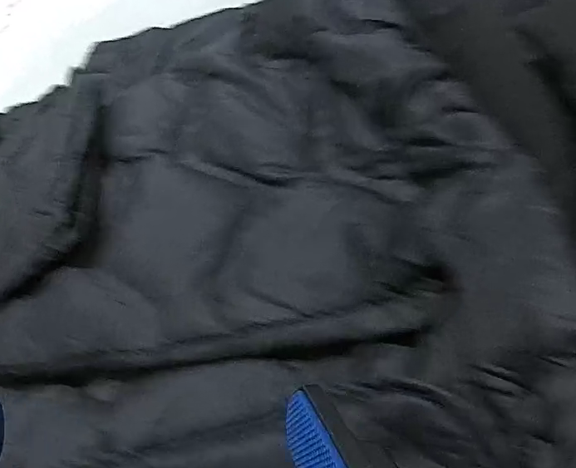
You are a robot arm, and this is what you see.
The spot at <50, 241> is how far from the camera? Measure in mm. Digits only.
230

Tell me the distance between the camera and the spot at <193, 287>. Measure in mm. Digits only.
205

What's the length of the vector from the spot at <233, 405> to the spot at <145, 380>? Measure in mm. Digits only.
42

Tell me: the spot at <233, 405> or the spot at <179, 152>, which is nearer the camera?
spot at <233, 405>

